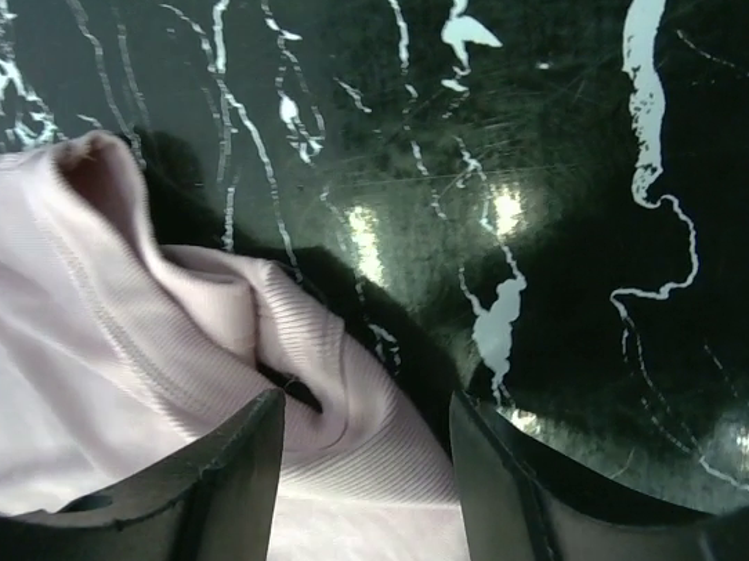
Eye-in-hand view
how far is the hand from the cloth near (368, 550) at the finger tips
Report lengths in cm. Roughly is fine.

9 centimeters

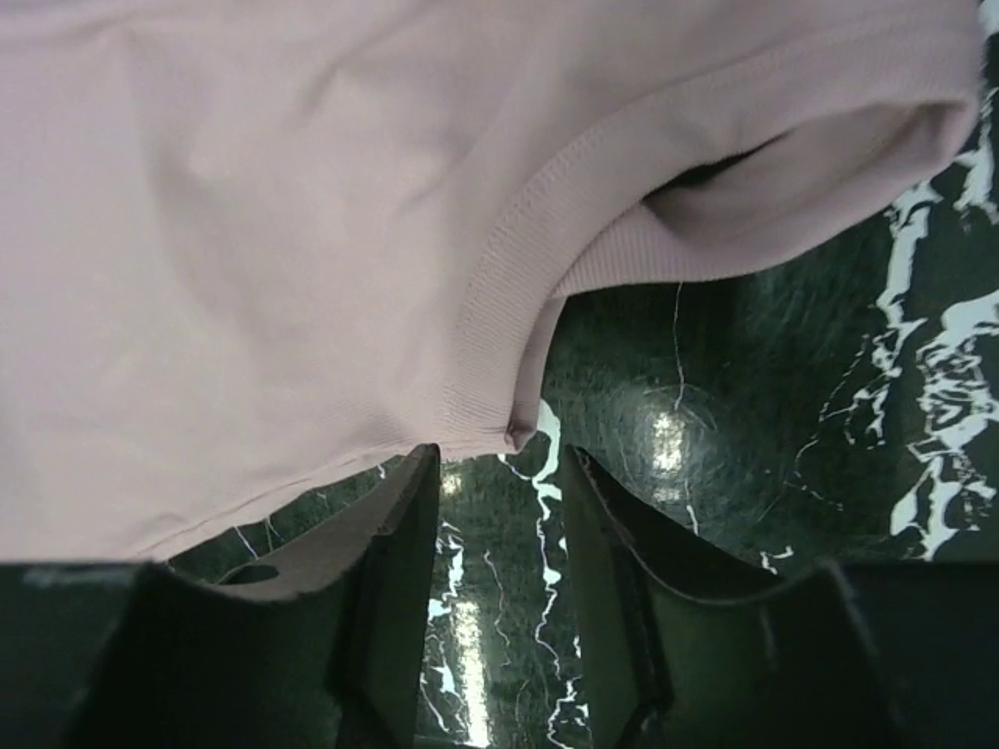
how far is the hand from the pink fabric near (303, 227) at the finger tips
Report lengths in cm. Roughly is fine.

12 centimeters

